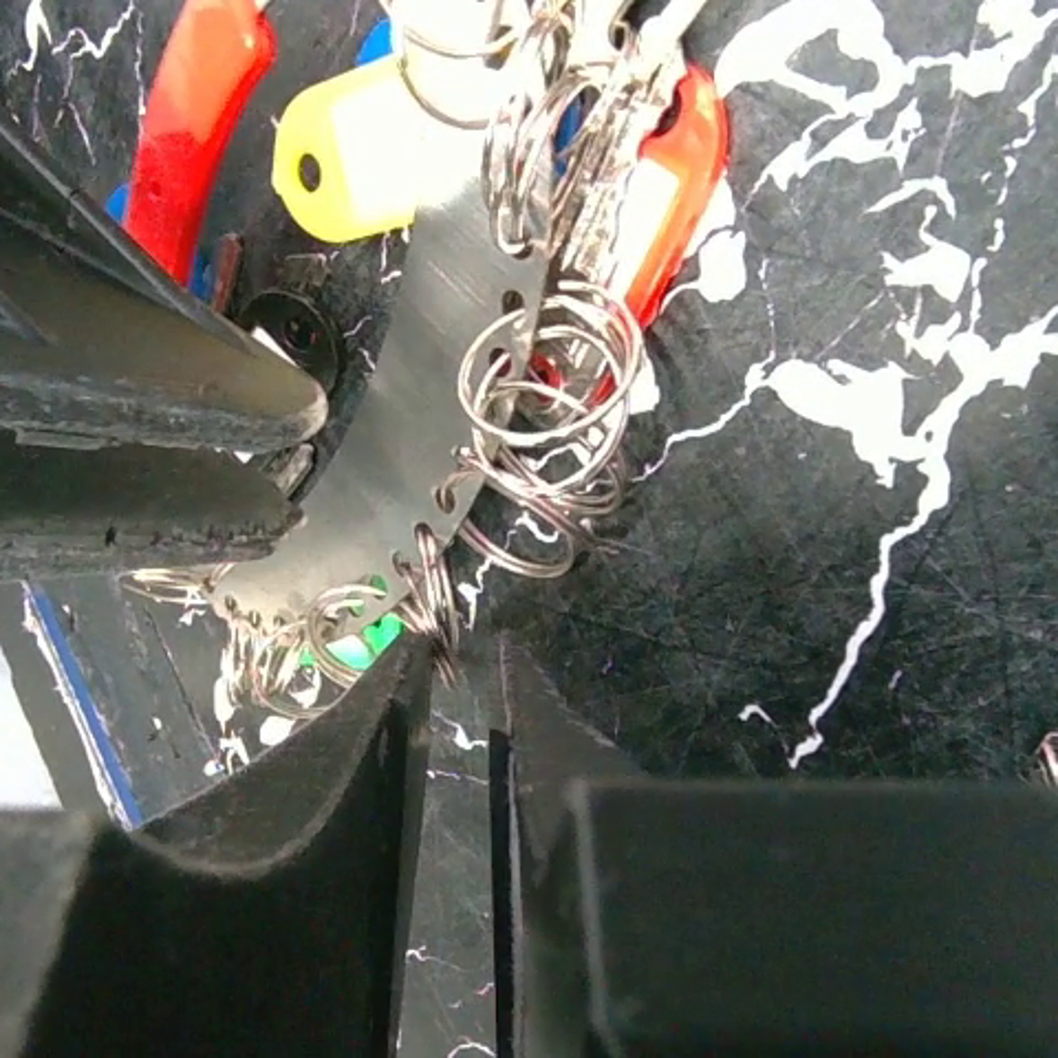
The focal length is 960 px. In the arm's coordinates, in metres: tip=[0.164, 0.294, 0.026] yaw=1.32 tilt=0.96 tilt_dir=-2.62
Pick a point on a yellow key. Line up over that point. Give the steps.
Yellow key: pixel (349, 126)
Where the gripper would land: (509, 632)
Gap right in the image ~ -0.009 m
Gap up in the image ~ 0.077 m
Image right, in the arm's axes = (cos(yaw), sin(yaw)) = (cos(1.32), sin(1.32)) = (0.248, 0.969)
Image up, in the arm's axes = (-sin(yaw), cos(yaw)) = (-0.969, 0.248)
Move = gap right * image right + gap up * image up = -0.009 * (0.248, 0.969) + 0.077 * (-0.969, 0.248) = (-0.077, 0.010) m
Target = tip + move = (0.164, 0.294) + (-0.077, 0.010) = (0.087, 0.304) m
Length of the move = sqrt((-0.077)**2 + 0.010**2) = 0.078 m
Lined up before the move (within 0.02 m)? 0.078 >= 0.02, so no
